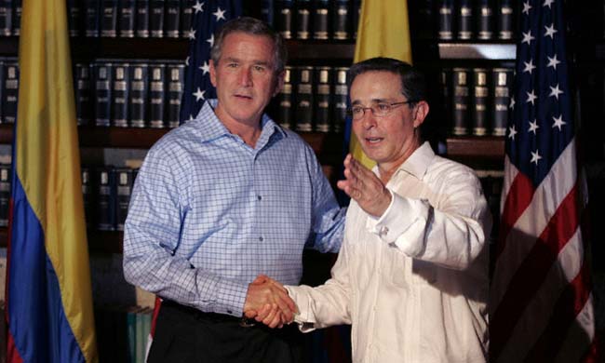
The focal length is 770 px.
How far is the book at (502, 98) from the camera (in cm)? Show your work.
Edges: (503, 67), (502, 136)
True size ≈ 31.1 cm
Size in the image = √((503 − 502)² + (136 − 67)²) = 69 px
Depth = focal length × true size ÷ size in the image = 770 × 31.1 ÷ 69 = 347.1 cm
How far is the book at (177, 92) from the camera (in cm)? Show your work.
Edges: (176, 64), (174, 127)
True size ≈ 30.1 cm
Size in the image = √((176 − 174)² + (127 − 64)²) = 63 px
Depth = focal length × true size ÷ size in the image = 770 × 30.1 ÷ 63 = 367.9 cm
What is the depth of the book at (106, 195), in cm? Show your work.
Edges: (107, 167), (106, 230)
True size ≈ 30.6 cm
Size in the image = √((107 − 106)² + (230 − 167)²) = 63 px
Depth = focal length × true size ÷ size in the image = 770 × 30.6 ÷ 63 = 374.0 cm
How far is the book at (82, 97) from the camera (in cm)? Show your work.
Edges: (82, 63), (83, 125)
True size ≈ 29.9 cm
Size in the image = √((83 − 82)² + (125 − 63)²) = 62 px
Depth = focal length × true size ÷ size in the image = 770 × 29.9 ÷ 62 = 371.3 cm
